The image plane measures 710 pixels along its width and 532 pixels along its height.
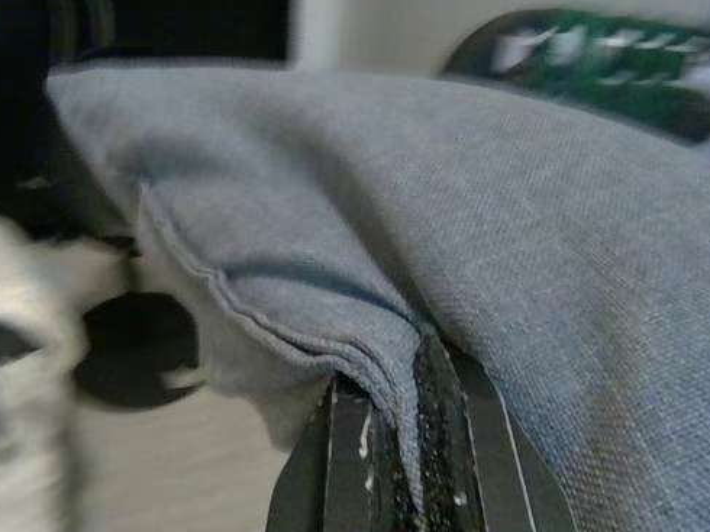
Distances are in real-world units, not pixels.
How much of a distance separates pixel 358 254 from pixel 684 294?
5.8 cm

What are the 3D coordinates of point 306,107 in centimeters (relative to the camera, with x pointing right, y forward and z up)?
(-1.4, 16.8, 4.5)

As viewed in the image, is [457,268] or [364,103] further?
[364,103]

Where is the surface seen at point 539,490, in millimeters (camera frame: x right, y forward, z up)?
(22, 70, -26)

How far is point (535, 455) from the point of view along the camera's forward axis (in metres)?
0.074

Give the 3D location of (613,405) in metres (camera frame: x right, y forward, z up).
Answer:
(0.038, 0.089, -0.020)

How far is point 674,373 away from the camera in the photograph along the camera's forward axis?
92 mm

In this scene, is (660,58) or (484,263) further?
(660,58)

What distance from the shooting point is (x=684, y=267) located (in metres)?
0.109

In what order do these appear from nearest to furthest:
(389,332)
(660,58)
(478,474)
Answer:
1. (478,474)
2. (389,332)
3. (660,58)

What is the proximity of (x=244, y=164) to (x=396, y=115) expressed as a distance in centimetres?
4.3

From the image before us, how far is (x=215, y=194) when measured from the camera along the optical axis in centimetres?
15.2

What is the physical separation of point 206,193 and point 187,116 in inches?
1.62

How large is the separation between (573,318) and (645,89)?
0.687 m

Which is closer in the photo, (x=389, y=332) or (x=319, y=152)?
(x=389, y=332)

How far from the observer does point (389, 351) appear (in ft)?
0.306

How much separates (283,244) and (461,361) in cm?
4.8

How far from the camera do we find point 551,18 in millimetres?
713

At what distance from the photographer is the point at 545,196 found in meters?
0.125

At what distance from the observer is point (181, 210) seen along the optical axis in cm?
15.2

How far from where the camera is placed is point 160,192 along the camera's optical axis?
0.164 metres

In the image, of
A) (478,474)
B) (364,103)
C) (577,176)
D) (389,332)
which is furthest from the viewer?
(364,103)
